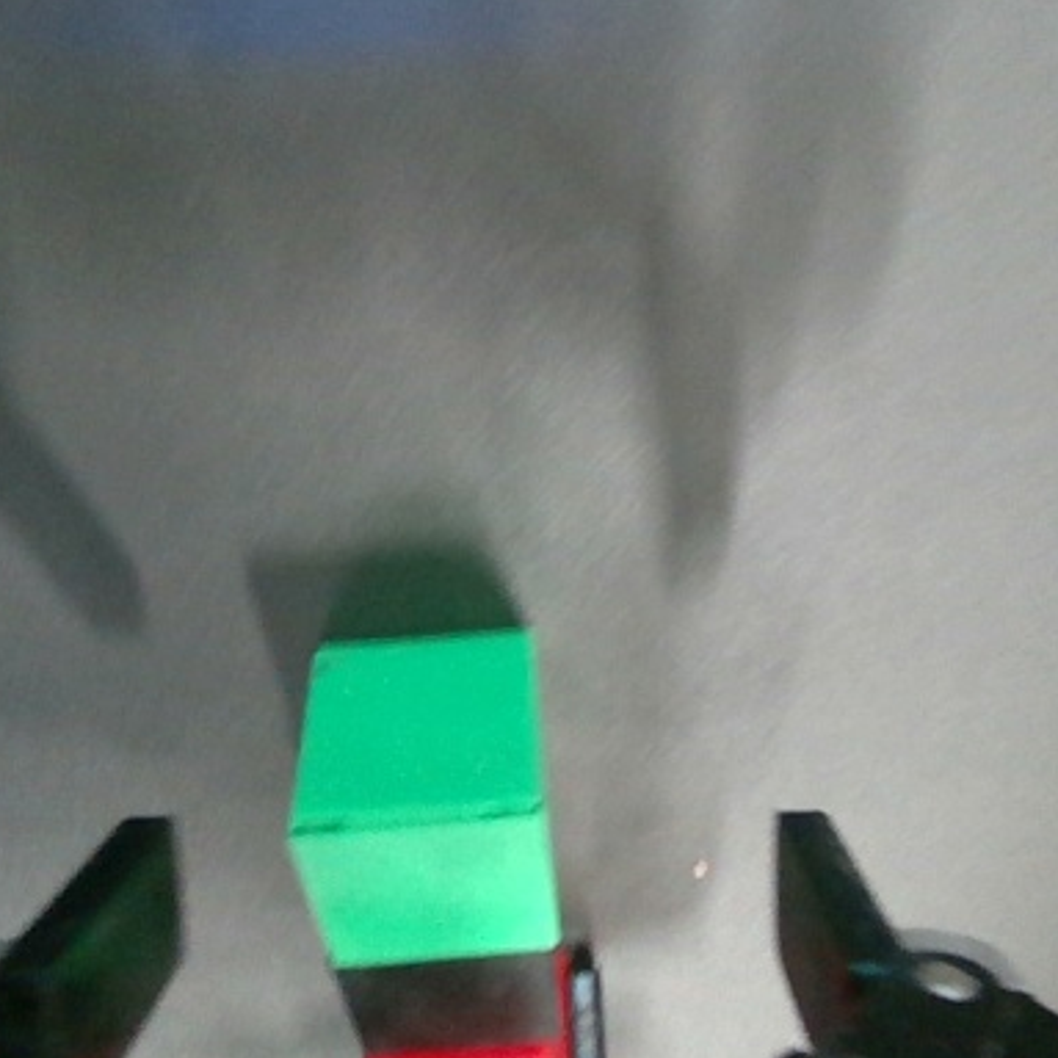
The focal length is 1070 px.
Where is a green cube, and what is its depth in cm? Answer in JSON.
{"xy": [418, 832], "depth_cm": 13.8}
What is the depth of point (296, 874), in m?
0.21
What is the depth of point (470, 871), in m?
0.14
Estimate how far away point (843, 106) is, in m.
0.12
